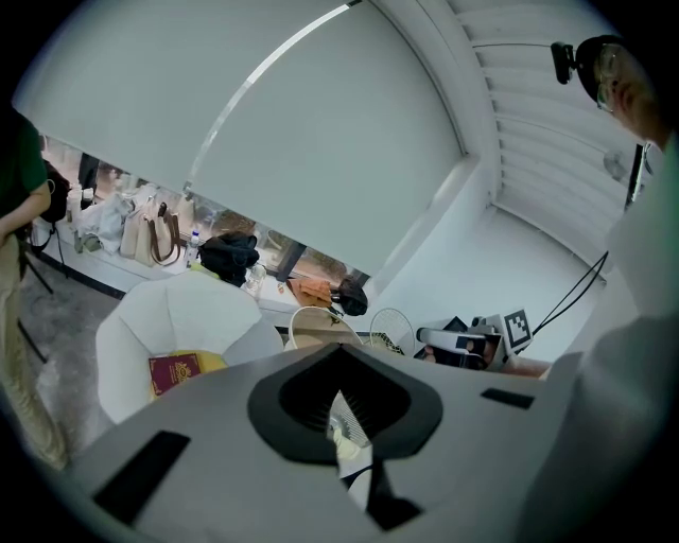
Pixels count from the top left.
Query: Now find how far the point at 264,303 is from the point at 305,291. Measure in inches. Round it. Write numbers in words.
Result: Fourteen inches
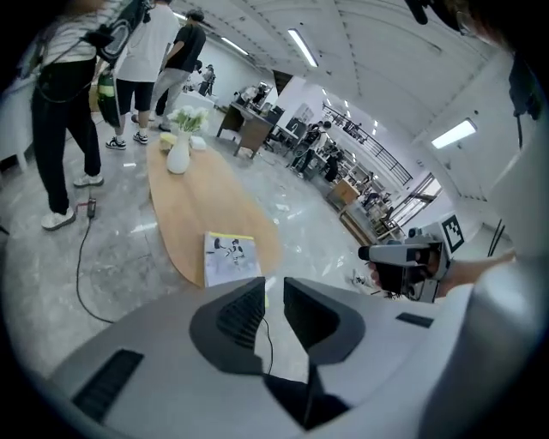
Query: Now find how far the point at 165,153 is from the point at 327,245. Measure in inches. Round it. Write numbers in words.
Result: Seventy-six inches
